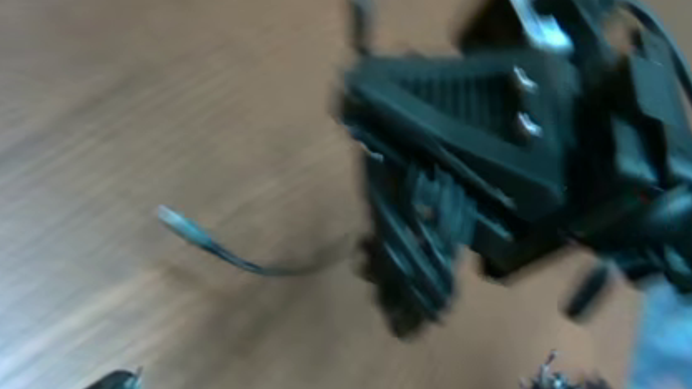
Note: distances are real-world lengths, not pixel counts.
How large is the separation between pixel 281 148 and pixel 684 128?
32.6 centimetres

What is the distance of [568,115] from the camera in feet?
0.61

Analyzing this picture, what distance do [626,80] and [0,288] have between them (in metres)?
0.31

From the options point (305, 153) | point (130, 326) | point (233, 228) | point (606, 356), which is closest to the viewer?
point (130, 326)

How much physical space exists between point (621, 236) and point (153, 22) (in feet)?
1.24

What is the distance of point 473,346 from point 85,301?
0.33 metres

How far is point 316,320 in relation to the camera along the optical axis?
1.308 feet

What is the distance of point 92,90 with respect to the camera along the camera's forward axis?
373mm

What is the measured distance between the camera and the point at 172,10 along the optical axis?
0.45 meters

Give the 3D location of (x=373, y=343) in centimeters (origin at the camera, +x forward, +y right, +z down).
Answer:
(42.1, 2.1, 11.7)

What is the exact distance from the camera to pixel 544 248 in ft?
0.66

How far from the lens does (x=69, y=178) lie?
0.34 m

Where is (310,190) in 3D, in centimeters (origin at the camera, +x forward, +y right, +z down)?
(45.3, -3.0, -0.3)

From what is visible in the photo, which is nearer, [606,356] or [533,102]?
[533,102]

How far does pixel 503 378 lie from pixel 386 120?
1.275 ft

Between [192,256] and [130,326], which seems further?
[192,256]

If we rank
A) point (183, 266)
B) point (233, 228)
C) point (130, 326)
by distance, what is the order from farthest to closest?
point (233, 228) > point (183, 266) > point (130, 326)

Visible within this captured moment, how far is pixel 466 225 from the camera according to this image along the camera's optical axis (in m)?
0.19

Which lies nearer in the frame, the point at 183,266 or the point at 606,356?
the point at 183,266

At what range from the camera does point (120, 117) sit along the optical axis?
1.236ft

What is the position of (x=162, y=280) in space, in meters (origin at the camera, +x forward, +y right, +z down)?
(0.342, -0.117, 0.055)

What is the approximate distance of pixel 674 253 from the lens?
0.20 meters

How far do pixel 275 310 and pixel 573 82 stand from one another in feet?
0.85
